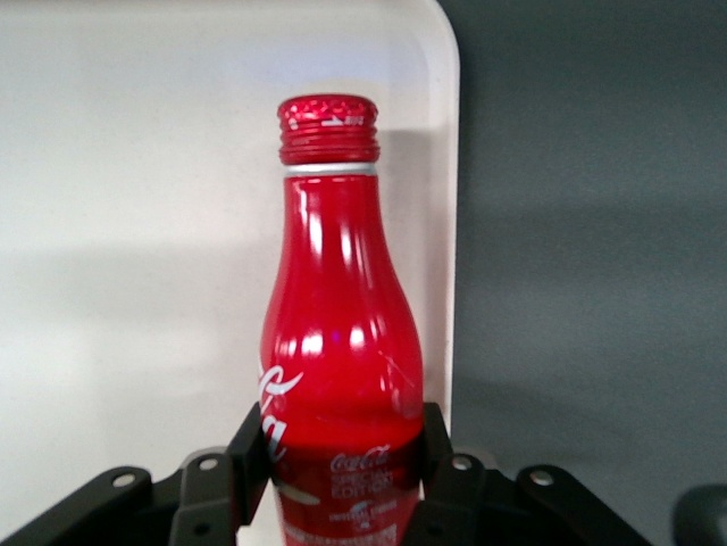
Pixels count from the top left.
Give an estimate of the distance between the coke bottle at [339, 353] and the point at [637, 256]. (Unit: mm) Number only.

130

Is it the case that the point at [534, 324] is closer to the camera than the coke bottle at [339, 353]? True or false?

False.

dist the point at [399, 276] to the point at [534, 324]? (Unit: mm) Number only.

59

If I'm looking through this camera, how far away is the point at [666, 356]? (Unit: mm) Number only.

178

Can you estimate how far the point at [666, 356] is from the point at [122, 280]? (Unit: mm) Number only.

227

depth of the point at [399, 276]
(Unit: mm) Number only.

175

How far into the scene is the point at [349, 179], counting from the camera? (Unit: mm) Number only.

119

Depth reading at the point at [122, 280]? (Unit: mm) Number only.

181

